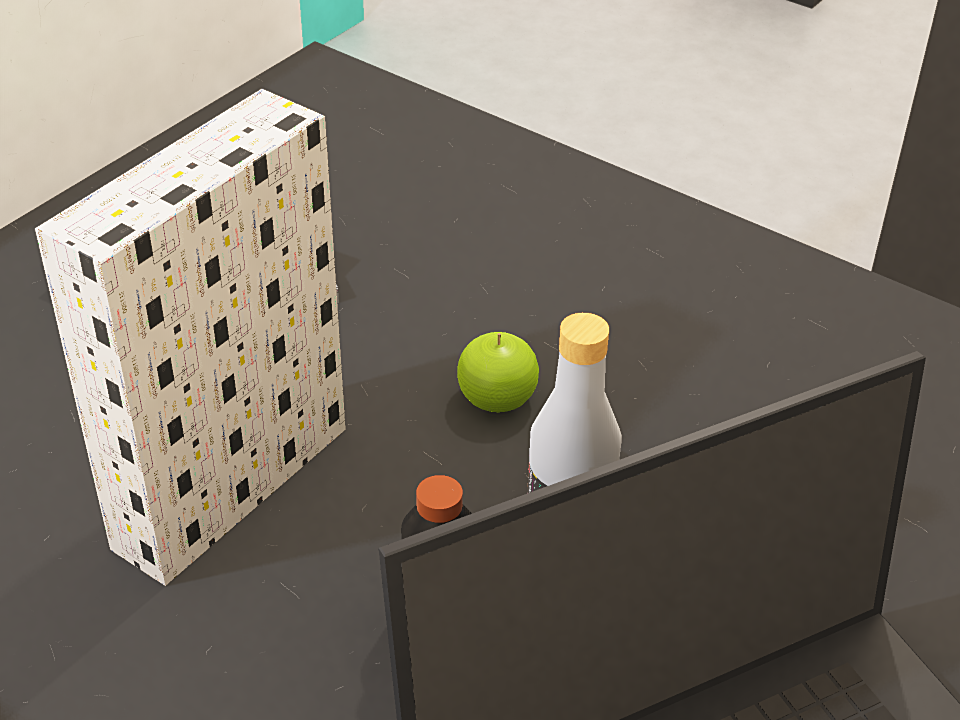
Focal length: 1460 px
(1) Tell me how far into the scene the surface at 249,429 sits, measured from the camera.
Solution: Relative to the camera, the surface at 249,429 sits at a depth of 104.4 cm.
(2) The surface at 471,719 is how far from the camera?
Solution: Looking through the camera, the surface at 471,719 is about 86.7 cm away.
(3) Report the depth value at the box at 202,327.
Solution: The distance from the camera to the box at 202,327 is 94.9 cm.
(4) Is the surface at 748,507 nearer to the camera than the surface at 240,415, or the other way round?
Solution: For the surface at 240,415 versus the surface at 748,507, closer to the camera is the surface at 748,507.
(5) Tell me the distance from the viewpoint to the surface at 491,500.
Solution: The surface at 491,500 lies at roughly 110.5 cm from the camera.
(6) What's the 3D distance the surface at 471,719 to the box at 202,327?
Solution: The real-world distance between the surface at 471,719 and the box at 202,327 is approximately 30.4 cm.
(7) nearer the camera? the surface at 494,249 or the surface at 271,372
Solution: Between the surface at 494,249 and the surface at 271,372, the one more in the foreground is the surface at 271,372.
